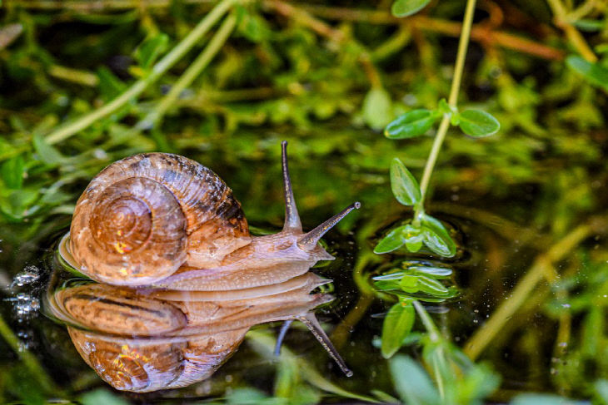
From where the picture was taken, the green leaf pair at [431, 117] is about 19 cm away.
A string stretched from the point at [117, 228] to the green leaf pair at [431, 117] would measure 6 cm.
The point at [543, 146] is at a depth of 25 cm.
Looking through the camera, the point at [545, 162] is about 24 cm away.
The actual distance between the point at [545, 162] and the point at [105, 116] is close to 11 cm.
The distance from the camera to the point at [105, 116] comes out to 22 cm.
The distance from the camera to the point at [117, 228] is 18 cm.
